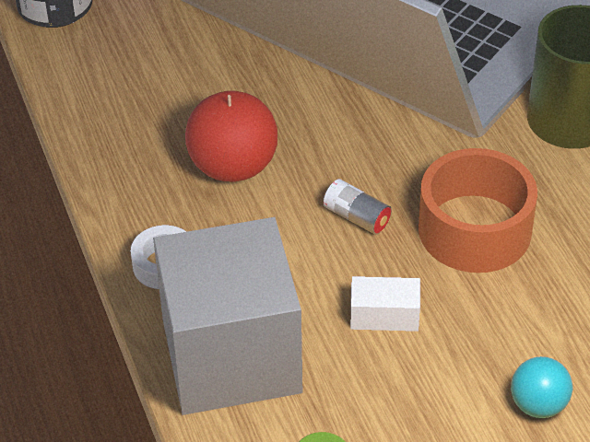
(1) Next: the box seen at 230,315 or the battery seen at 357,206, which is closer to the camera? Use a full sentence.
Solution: Of the box seen at 230,315 and the battery seen at 357,206, the lower depth value goes to the box.
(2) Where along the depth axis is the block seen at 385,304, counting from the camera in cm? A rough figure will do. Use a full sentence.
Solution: The distance from the camera to the block seen at 385,304 is 119 cm.
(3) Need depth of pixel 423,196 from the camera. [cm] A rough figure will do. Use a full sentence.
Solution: The camera depth at pixel 423,196 is 124 cm.
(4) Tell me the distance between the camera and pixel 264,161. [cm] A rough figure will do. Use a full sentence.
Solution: The range from the camera to pixel 264,161 is 129 cm.
